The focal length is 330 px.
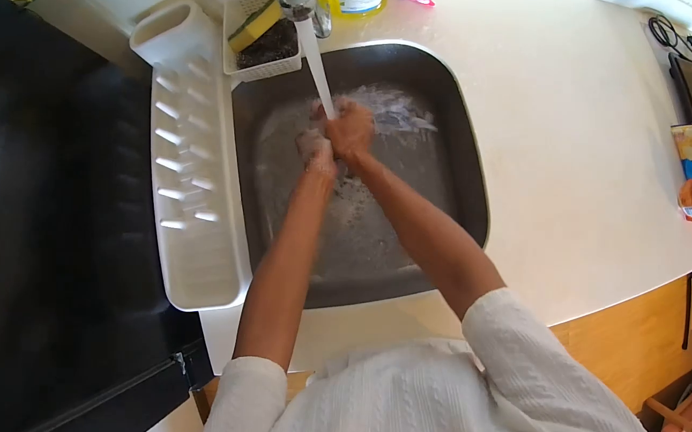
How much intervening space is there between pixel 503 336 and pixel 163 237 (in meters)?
0.460

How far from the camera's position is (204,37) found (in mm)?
429

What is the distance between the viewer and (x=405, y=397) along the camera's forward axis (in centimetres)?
23.4

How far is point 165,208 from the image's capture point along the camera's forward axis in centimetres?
45.6

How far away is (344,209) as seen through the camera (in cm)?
64.7

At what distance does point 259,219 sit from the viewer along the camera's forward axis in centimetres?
61.8

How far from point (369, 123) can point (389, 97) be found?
0.160ft

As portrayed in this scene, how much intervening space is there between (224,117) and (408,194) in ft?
0.955

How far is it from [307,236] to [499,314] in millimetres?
240

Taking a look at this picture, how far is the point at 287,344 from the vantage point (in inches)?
12.70

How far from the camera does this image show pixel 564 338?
1116 mm

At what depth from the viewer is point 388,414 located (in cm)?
22.7

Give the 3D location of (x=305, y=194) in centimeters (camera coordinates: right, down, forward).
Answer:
(-5.2, -2.8, 41.6)

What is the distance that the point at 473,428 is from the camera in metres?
0.171

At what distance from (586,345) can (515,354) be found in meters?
1.374

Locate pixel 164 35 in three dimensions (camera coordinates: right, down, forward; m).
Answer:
(-0.274, -0.283, 0.394)

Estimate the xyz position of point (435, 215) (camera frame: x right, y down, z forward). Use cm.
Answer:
(9.5, -0.2, 34.4)
